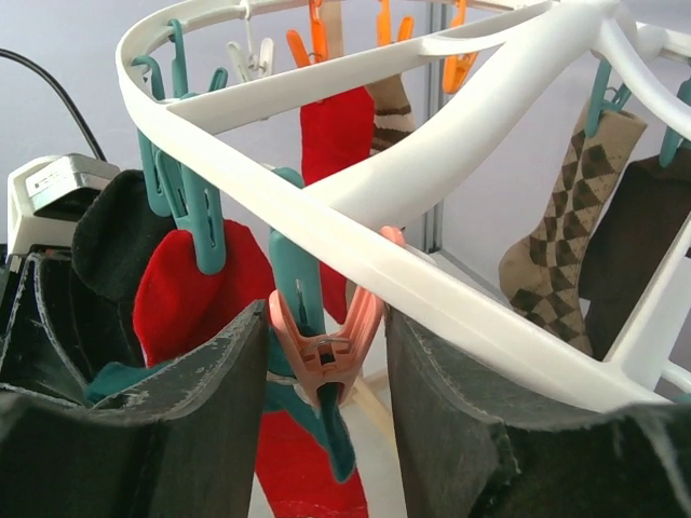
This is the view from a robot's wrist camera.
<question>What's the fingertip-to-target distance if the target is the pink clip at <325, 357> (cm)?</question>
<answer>Roughly 1.4 cm</answer>
